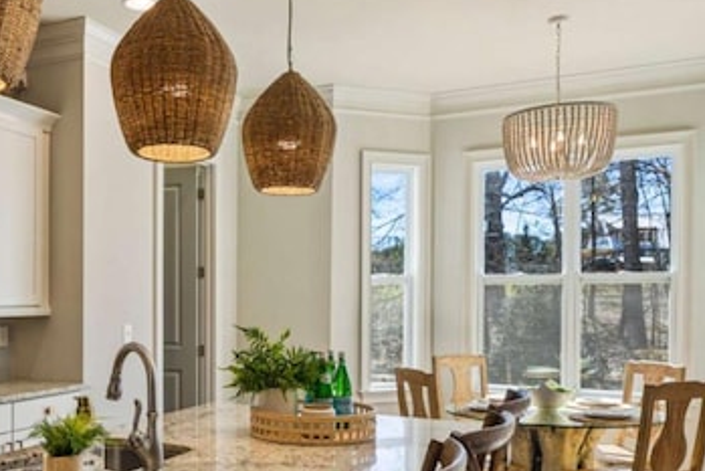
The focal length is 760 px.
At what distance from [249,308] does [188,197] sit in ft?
3.17

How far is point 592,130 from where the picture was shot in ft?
14.4

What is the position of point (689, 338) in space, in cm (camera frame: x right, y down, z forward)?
(219, 70, 534)

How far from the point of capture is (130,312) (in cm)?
434

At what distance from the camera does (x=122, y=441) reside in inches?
89.1

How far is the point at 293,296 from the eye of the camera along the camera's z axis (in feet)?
18.6

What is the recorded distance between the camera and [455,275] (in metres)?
5.89

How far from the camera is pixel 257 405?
2.56 m

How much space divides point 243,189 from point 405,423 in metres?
3.28

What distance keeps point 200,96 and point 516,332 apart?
14.3ft

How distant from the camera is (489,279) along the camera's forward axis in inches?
232

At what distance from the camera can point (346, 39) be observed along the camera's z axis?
183 inches

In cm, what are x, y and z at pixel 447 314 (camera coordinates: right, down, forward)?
(70, 61, 587)

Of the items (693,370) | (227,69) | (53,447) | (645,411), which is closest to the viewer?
(53,447)

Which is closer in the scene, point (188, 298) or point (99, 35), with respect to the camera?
point (99, 35)

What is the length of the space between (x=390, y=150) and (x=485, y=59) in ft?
3.36

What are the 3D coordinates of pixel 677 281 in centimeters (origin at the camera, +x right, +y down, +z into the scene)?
(214, 33, 544)

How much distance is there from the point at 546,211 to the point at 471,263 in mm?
641

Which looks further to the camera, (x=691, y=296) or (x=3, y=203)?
(x=691, y=296)

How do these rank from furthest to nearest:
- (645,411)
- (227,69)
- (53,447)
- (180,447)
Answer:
1. (645,411)
2. (180,447)
3. (227,69)
4. (53,447)

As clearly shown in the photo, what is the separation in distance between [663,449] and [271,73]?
3.27 metres

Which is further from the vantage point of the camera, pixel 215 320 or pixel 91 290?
pixel 215 320

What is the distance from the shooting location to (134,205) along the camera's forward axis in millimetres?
4453
